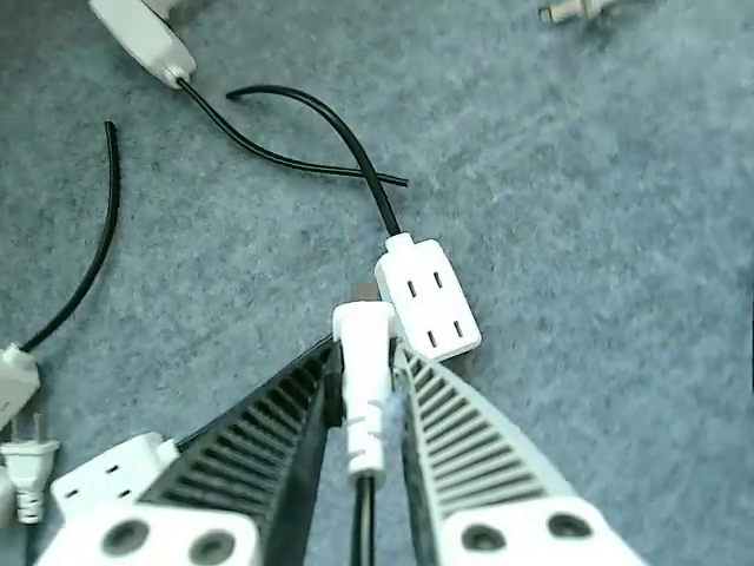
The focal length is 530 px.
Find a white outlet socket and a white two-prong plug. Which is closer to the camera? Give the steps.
White outlet socket: pixel (427, 296), depth ≈ 23.4 cm
White two-prong plug: pixel (363, 407), depth ≈ 12.4 cm
Depths: 12.4 < 23.4
Answer: white two-prong plug
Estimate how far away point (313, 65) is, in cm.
28.5
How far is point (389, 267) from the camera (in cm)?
23.8
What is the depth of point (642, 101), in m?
0.242
